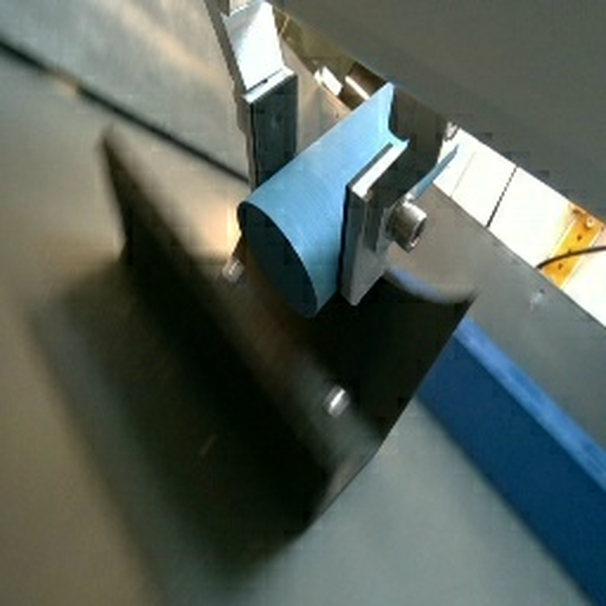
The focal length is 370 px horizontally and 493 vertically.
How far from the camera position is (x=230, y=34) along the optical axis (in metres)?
0.12

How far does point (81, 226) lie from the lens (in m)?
0.16

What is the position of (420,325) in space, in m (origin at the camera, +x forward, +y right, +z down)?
(0.172, 0.058, 0.008)

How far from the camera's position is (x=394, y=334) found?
0.582 feet

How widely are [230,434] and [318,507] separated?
1.39 inches

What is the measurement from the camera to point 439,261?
0.58 meters

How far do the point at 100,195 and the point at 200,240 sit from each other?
6.0 centimetres

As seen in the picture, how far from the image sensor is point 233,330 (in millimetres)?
116

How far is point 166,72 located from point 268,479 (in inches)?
13.01

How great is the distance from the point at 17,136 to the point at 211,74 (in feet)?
0.88

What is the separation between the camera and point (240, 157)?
442 mm

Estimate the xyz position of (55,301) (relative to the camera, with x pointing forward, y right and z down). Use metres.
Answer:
(0.121, -0.079, 0.000)

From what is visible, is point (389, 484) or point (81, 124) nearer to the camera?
point (389, 484)

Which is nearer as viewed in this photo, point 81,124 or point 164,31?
point 81,124

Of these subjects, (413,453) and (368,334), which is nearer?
(368,334)

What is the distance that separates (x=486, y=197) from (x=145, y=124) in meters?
1.50

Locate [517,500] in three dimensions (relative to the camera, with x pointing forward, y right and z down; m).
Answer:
(0.252, 0.152, 0.102)

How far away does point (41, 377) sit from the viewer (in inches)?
3.87

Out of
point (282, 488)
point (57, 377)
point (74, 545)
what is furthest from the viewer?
point (282, 488)

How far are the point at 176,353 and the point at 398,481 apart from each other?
0.12 m

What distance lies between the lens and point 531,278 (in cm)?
53.3

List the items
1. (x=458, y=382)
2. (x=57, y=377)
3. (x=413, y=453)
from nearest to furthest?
1. (x=57, y=377)
2. (x=413, y=453)
3. (x=458, y=382)

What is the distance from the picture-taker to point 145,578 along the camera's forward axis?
8.0 cm
